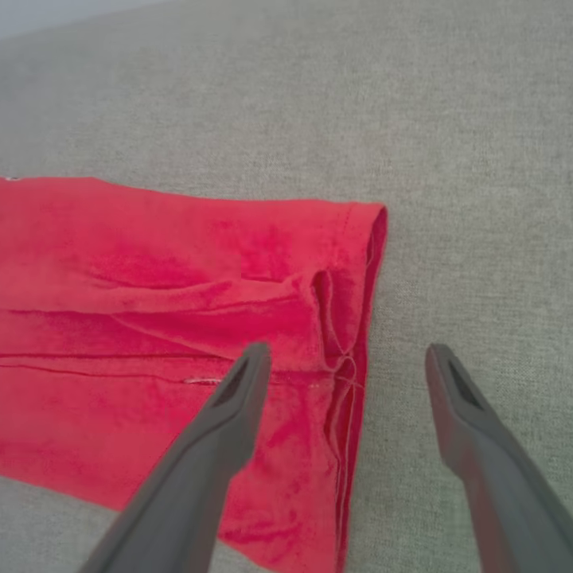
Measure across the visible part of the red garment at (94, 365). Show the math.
Real span ~ 15.7 cm
Opposite edges: (83, 498), (111, 184)
Apparent span = sqrt((111 - 83)**2 + (498 - 184)**2) = 315 px
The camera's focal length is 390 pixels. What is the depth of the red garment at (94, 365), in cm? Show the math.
Distance = focal length * real span / apparent span = 390 * 15.7 / 315 = 19.4 cm
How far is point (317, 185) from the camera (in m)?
0.198
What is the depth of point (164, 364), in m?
0.175
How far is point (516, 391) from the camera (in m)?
0.149
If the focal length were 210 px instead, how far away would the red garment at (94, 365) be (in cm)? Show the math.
Distance = focal length * real span / apparent span = 210 * 15.7 / 315 = 10.5 cm
